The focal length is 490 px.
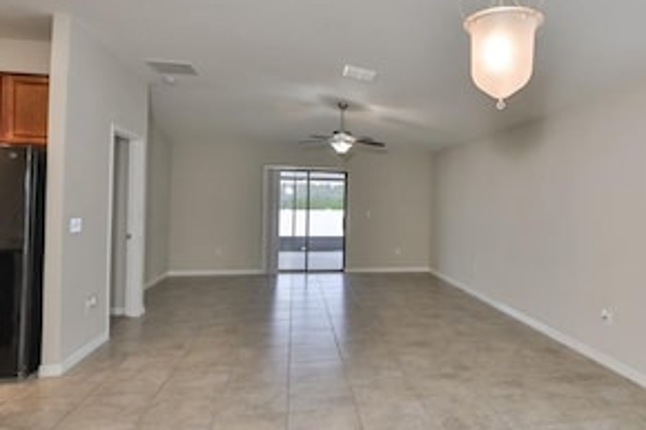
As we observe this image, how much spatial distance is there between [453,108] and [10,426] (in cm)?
470

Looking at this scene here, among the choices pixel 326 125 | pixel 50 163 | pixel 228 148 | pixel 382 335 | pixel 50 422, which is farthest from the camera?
pixel 228 148

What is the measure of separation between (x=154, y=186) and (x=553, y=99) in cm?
598

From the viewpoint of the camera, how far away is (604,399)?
335 centimetres

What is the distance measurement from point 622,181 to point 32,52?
207 inches

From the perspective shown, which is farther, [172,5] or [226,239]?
[226,239]

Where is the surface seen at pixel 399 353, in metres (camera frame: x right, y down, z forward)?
(0.77, 1.28, 4.59)

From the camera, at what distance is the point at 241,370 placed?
13.8 feet

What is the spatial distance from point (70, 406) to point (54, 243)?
118 centimetres

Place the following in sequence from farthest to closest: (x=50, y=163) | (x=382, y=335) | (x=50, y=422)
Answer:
(x=382, y=335) > (x=50, y=163) > (x=50, y=422)

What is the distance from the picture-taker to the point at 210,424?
3.23 meters

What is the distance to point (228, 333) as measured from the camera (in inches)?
214

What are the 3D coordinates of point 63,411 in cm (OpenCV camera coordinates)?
(-160, 124, 347)

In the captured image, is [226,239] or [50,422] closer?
[50,422]

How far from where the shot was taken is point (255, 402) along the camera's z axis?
3554 millimetres

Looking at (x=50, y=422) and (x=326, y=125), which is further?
(x=326, y=125)

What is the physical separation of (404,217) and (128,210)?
18.2 feet

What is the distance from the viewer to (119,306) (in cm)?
635

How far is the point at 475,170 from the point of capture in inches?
288

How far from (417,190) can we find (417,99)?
481 centimetres

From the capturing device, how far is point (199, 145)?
956 cm

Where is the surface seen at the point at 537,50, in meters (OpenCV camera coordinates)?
(1.55, -1.17, 3.26)

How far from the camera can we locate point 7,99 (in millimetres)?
4219
